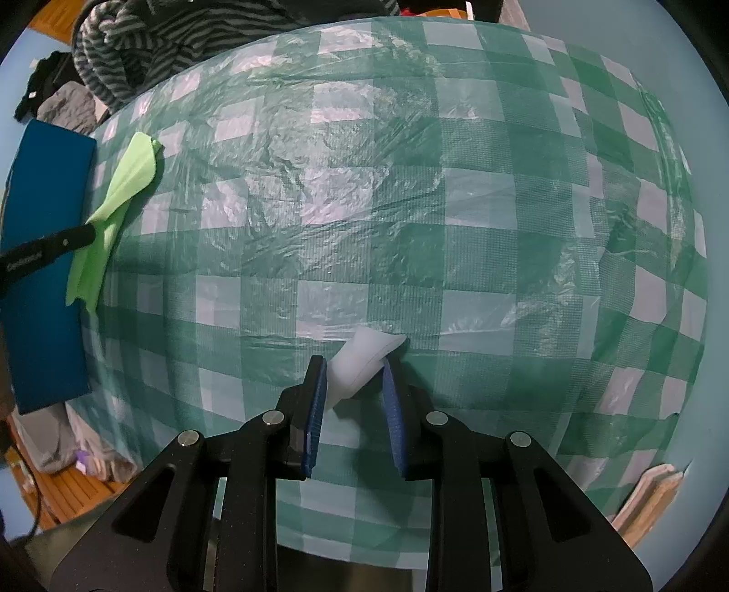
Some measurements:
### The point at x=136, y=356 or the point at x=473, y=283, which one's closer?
The point at x=473, y=283.

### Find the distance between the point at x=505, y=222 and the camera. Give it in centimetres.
About 11.6 centimeters.

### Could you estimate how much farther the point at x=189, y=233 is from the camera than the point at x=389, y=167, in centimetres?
About 2.8 centimeters.

